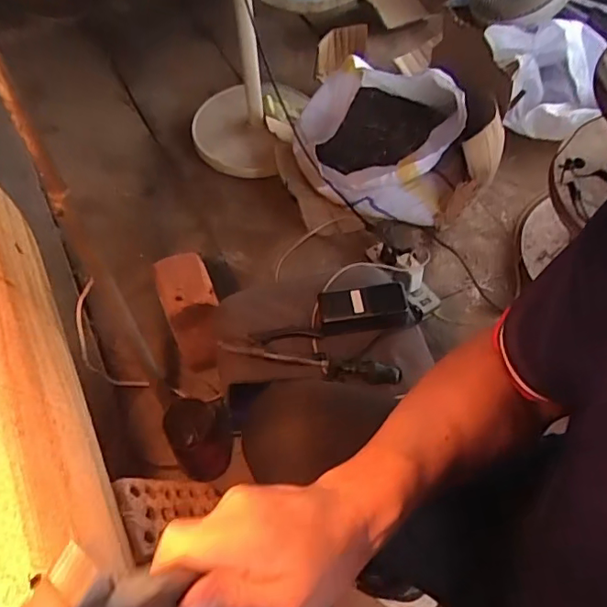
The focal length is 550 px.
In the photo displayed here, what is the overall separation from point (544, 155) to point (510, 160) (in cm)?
9.9

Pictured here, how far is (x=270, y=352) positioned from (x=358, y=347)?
0.135 m

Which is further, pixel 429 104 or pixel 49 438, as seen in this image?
pixel 429 104

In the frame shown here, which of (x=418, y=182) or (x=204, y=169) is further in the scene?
(x=204, y=169)

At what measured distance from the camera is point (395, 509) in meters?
0.358

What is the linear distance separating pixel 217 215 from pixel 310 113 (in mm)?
301

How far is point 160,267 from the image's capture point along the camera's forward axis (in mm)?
903

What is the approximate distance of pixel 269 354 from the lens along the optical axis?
79.8 centimetres

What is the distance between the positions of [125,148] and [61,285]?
18.43 inches

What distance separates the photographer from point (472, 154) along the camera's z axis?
104.6 cm

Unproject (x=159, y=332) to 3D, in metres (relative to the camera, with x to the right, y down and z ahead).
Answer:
(-0.300, 0.060, 1.145)

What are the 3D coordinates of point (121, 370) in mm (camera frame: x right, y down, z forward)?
(-355, 131, 1076)

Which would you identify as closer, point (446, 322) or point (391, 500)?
point (391, 500)

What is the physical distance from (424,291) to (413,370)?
0.351 metres

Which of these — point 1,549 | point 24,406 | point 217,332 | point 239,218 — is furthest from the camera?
point 239,218

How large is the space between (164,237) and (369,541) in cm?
95.6

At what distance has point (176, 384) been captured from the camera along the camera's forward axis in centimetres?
102.7

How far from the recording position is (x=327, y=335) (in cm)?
82.3

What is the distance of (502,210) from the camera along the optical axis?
1232 millimetres

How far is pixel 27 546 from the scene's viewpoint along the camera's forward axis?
373 millimetres

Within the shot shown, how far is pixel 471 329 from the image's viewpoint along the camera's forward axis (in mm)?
1087

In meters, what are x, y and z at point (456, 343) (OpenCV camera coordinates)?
(0.298, 0.078, 1.075)

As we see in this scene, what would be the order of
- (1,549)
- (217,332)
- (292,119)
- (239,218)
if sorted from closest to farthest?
(1,549) < (217,332) < (239,218) < (292,119)
